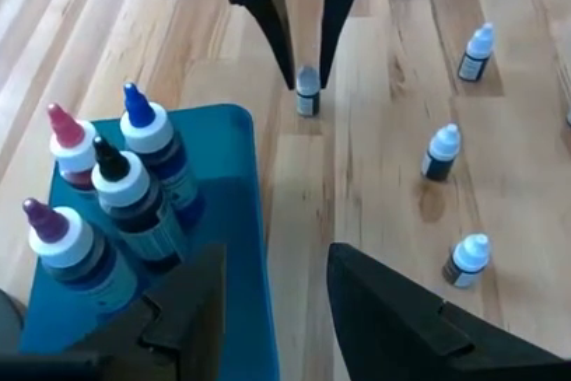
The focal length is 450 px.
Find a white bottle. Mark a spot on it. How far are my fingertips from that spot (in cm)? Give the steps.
Where the fingertips would meet: pixel (286, 266), depth ≈ 11.0 cm
White bottle: pixel (475, 60), depth ≈ 35.3 cm
Ahead = object depth - fingertip depth = 35.3 - 11.0 = 24.3 cm
Right of the fingertips ≈ 17.1 cm
Down from the fingertips ≈ -11.8 cm
Distance = √(ahead² + right² + down²) = √(24.3² + 17.1² + (-11.8)²) = 32.0 cm
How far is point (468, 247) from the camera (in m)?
0.251
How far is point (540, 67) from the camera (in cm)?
37.0
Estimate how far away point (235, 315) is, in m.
0.283
